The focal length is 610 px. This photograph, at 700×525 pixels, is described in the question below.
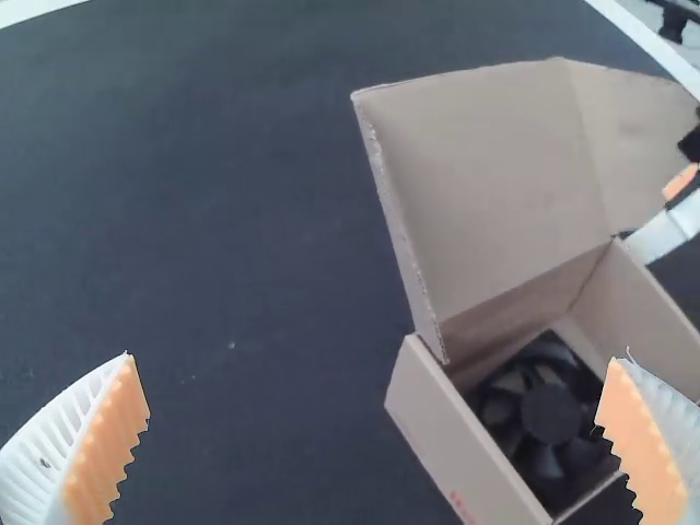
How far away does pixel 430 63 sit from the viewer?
0.651 metres

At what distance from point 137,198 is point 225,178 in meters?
0.078

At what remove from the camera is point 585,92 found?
34.9cm

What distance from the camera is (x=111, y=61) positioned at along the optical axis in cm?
58.5

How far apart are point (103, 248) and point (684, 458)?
43.1 cm

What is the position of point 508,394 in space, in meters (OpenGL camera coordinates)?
(0.082, -0.076, -0.367)

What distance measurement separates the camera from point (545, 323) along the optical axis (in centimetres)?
43.0

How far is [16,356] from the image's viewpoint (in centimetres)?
35.3

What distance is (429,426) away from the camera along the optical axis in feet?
1.078

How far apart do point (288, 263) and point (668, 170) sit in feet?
0.916

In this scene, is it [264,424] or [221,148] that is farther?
[221,148]

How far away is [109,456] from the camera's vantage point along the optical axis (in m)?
0.102

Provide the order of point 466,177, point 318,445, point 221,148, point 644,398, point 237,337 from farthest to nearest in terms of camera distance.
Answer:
point 221,148 → point 237,337 → point 318,445 → point 466,177 → point 644,398

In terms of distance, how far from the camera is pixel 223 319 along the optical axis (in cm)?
40.3

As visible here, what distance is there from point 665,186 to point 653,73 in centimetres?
53.5

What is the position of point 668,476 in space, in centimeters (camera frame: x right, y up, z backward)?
(5.1, -3.6, -8.9)

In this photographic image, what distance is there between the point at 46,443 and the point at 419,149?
248mm

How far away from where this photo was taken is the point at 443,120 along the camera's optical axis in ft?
1.020

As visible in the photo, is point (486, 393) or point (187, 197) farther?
point (187, 197)

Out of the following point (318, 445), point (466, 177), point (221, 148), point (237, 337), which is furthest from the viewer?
point (221, 148)

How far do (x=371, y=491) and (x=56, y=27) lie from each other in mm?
691

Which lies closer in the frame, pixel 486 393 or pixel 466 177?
pixel 466 177

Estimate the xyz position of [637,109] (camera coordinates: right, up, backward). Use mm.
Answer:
(167, 105, -342)
